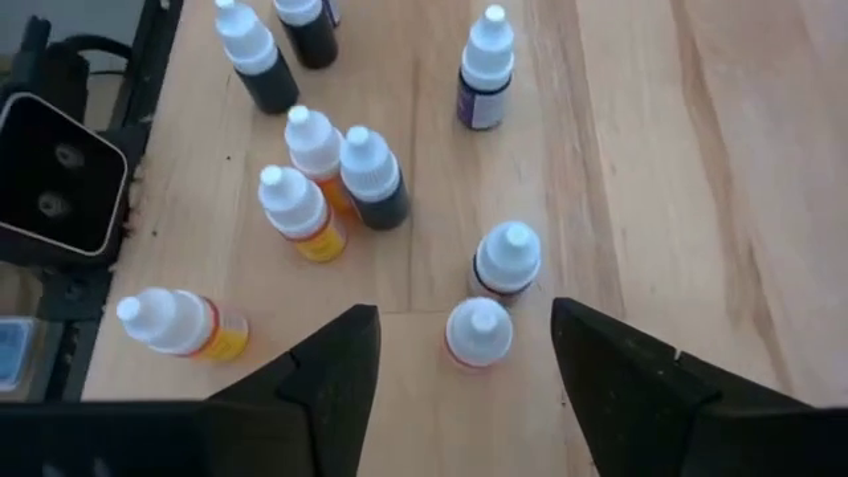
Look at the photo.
In the wrist-mounted camera's frame, is an up or a down shift needed to point at the small white-capped bottle at <508, 257>?
=> It has to go up to point at the small white-capped bottle at <508, 257>.
Lateral offset, tool tip to the small white-capped bottle at <508, 257>? Roughly is fine.
=> It comes to 1 centimetre right.
